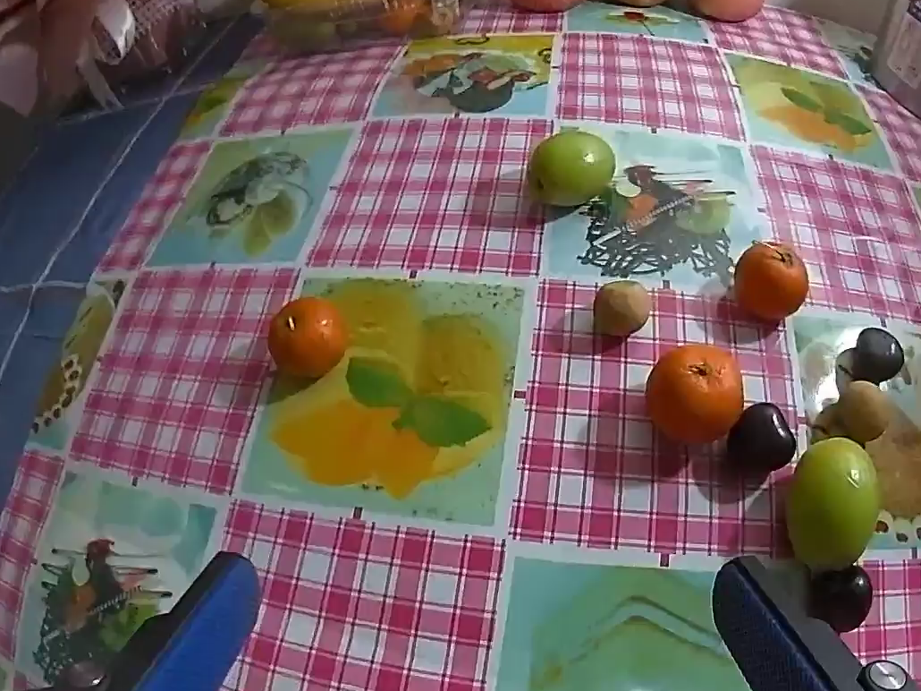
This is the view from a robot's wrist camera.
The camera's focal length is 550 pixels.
The small tan fruit @ x=623, y=303 has a width of 25 millimetres.
From the lens, the green apple @ x=832, y=509 is about 166 millimetres away.
From the viewpoint of this photo, the small tan fruit @ x=623, y=303 is 224 millimetres away.
